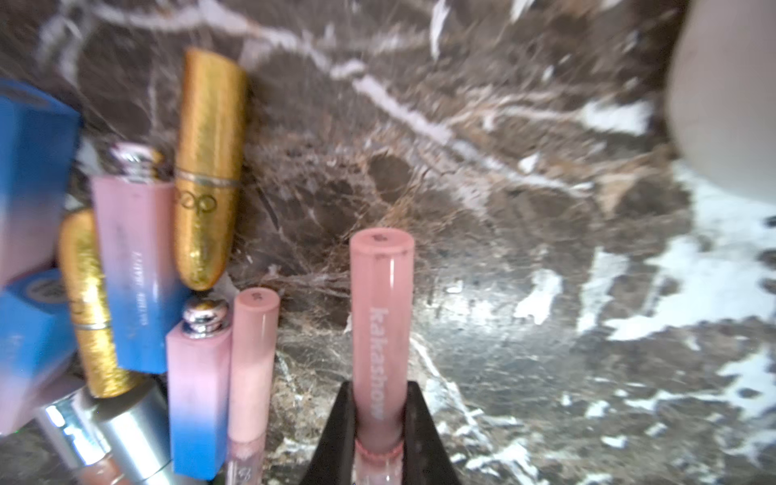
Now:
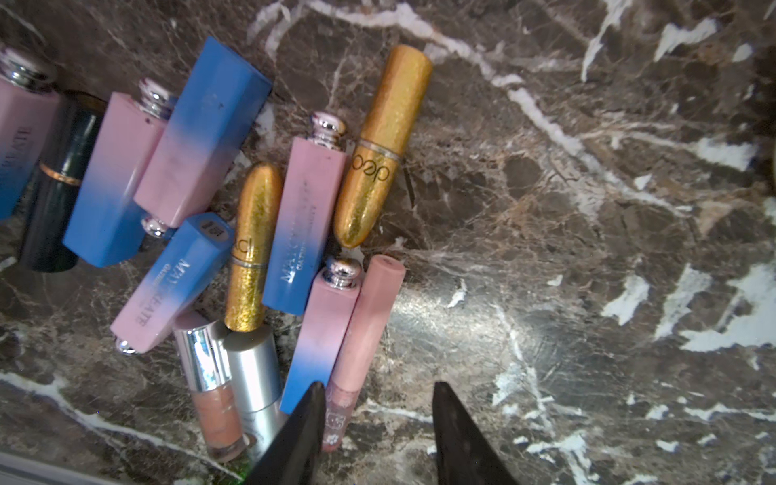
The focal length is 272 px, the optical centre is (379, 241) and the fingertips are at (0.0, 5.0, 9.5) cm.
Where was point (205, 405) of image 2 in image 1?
[91, 480]
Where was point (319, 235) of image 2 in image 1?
[155, 282]
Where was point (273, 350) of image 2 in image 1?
[159, 405]
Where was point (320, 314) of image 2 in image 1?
[184, 370]
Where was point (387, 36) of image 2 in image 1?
[197, 37]
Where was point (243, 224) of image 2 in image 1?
[70, 283]
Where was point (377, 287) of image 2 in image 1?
[244, 329]
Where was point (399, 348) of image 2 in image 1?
[303, 382]
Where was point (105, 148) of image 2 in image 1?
out of view
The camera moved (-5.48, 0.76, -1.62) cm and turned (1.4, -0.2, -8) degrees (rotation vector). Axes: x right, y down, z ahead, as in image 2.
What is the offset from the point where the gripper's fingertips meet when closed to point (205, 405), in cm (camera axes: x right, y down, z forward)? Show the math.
Match in image 1: (91, 480)
Lens distortion: small
With the camera's turn undone = (91, 480) rotated by (-1.4, 0.2, 8) degrees = (56, 448)
Parallax in x = 56 - 205 = -149 px
Pixels from centre = 56 - 379 = -323 px
Depth = (focal length · move right - pixels from centre · move ahead) / parallax = (272 · (-5.48) - (-323) · (-1.62)) / (-149) = (-1490.56 - 523.26) / (-149) = -2013.82 / (-149) = 13.5 cm
Right of the camera ≈ -8.6 cm
Down from the camera ≈ 7.6 cm
From the fingertips = (right, down, depth) - fingertips = (-8.6, 7.6, 13.5) - (0.0, 5.0, 9.5) = (-8.6, 2.6, 4.0) cm
Between the fingers? no
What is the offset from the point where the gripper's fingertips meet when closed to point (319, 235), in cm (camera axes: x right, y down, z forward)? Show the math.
Match in image 1: (155, 282)
Lens distortion: small
With the camera's turn undone = (155, 282) rotated by (-1.4, 0.2, 8) degrees = (152, 257)
Parallax in x = 152 - 319 = -167 px
Pixels from centre = 152 - 379 = -227 px
Depth = (focal length · move right - pixels from centre · move ahead) / parallax = (272 · (-5.48) - (-227) · (-1.62)) / (-167) = (-1490.56 - 367.74) / (-167) = -1858.3 / (-167) = 11.1 cm
Right of the camera = (x - centre x) · depth / focal length = (319 - 379) · 11.1 / 272 = -2.4 cm
Down from the camera = (y - centre y) · depth / focal length = (235 - 241) · 11.1 / 272 = -0.2 cm
From the fingertips = (right, down, depth) - fingertips = (-2.4, -0.2, 11.1) - (0.0, 5.0, 9.5) = (-2.4, -5.2, 1.6) cm
Between the fingers? no
